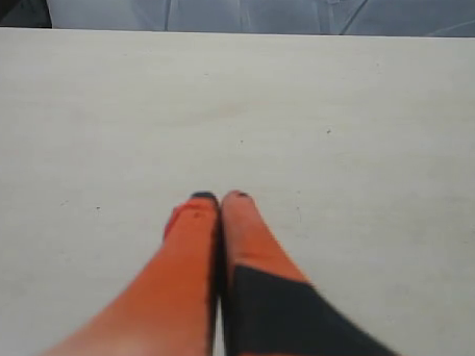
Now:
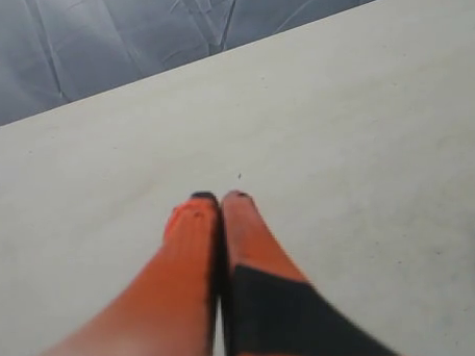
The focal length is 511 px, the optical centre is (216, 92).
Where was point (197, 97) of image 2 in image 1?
[302, 61]
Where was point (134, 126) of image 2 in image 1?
[232, 64]
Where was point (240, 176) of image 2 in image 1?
[329, 132]
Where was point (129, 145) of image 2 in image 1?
[222, 76]
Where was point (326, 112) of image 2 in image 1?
[441, 110]
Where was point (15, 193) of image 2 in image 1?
[100, 79]
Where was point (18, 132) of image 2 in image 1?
[119, 38]
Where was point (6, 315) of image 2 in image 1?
[56, 164]
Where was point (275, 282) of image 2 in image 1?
on the gripper
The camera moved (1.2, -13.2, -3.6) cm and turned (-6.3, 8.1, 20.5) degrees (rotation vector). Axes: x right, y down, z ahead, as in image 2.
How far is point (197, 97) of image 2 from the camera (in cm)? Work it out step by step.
In image 1: (302, 61)
Lens distortion: small
Without the rotation = (302, 61) rotated by (6.3, -8.1, -20.5) degrees = (205, -10)
Shift in y = -10 − 97 = -107 px
Pixels from centre = -10 − 92 = -102 px
Depth = (focal length × move down − pixels from centre × move ahead) ÷ shift = (511 × (-13.2) − (-102) × (-3.6)) ÷ (-107) = (-6745.2 − 367.2) ÷ (-107) = -7112.4 ÷ (-107) = 66.5 cm
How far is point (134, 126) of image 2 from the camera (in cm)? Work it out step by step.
In image 1: (232, 64)
Lens distortion: small
Without the rotation = (232, 64) rotated by (6.3, -8.1, -20.5) degrees = (140, 17)
Shift in y = 17 − 126 = -109 px
Pixels from centre = 17 − 92 = -75 px
Depth = (focal length × move down − pixels from centre × move ahead) ÷ shift = (511 × (-13.2) − (-75) × (-3.6)) ÷ (-109) = (-6745.2 − 270) ÷ (-109) = -7015.2 ÷ (-109) = 64.4 cm
